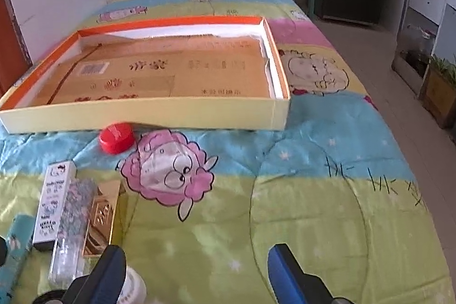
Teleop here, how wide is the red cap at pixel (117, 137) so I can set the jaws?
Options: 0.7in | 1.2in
1.2in
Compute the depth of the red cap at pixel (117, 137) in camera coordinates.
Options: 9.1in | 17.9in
9.1in
